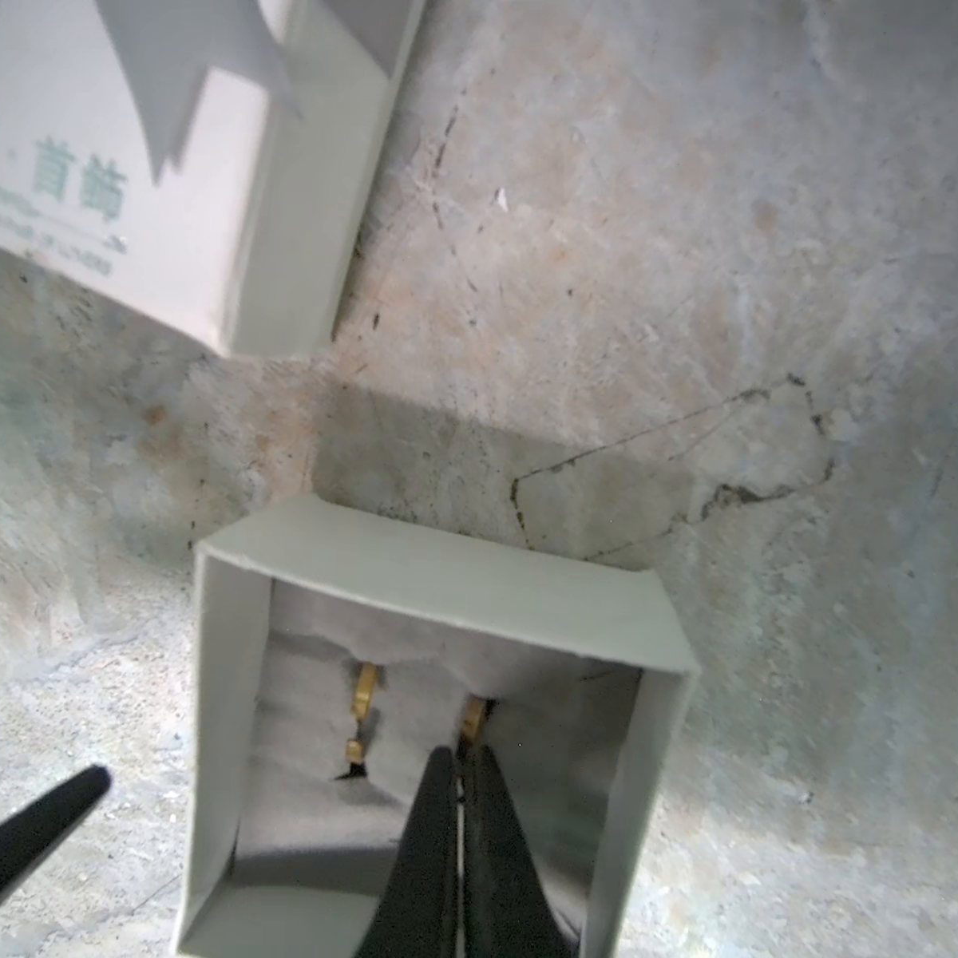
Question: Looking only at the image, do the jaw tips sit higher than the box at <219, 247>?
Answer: no

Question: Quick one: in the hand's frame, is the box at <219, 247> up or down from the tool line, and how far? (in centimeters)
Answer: 8.1 up

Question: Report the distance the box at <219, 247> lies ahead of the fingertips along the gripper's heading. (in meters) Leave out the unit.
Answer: 0.012

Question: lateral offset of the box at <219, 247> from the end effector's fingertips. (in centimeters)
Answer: 3.1 left

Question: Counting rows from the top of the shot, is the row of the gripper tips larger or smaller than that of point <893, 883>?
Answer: smaller

